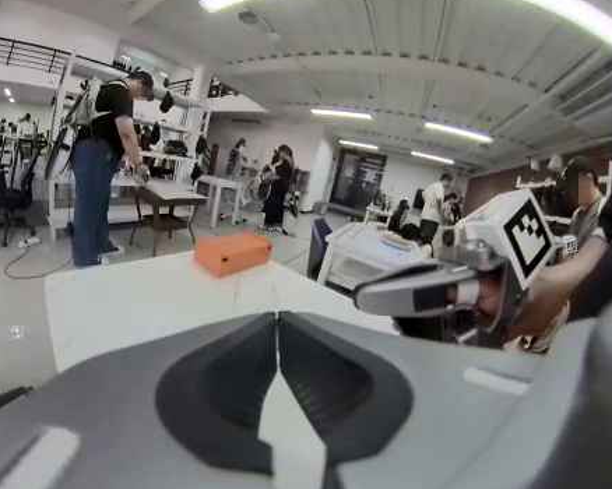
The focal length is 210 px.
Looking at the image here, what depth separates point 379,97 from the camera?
319.9 cm

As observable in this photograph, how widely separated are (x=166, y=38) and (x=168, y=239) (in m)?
2.969

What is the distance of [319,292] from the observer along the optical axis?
694mm

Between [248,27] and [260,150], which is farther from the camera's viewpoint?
[260,150]

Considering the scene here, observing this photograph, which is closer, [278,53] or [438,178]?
[278,53]

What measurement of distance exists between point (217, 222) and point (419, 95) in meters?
3.957

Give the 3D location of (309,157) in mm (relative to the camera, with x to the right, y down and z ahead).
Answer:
(126, -2065, 4751)

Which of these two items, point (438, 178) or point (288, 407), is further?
point (438, 178)

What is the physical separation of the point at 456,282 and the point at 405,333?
78 millimetres

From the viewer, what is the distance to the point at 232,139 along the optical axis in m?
4.791

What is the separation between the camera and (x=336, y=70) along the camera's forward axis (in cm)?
240.1

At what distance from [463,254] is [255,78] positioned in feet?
14.491

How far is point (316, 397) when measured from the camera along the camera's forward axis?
0.293 feet

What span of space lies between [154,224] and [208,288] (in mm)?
1579

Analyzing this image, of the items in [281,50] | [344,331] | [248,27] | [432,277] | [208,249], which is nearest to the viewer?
[344,331]

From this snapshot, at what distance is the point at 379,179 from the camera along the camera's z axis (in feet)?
17.018

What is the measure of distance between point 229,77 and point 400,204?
16.052 feet

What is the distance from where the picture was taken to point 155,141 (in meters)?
1.920

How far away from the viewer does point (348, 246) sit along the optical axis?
1.197 meters

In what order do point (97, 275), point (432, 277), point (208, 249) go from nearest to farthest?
1. point (432, 277)
2. point (97, 275)
3. point (208, 249)

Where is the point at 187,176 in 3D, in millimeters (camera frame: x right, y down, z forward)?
(-1761, -999, 2725)

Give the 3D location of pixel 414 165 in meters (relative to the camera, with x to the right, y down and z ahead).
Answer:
(2.870, -1.952, 5.073)

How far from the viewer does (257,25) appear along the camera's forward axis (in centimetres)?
171.9
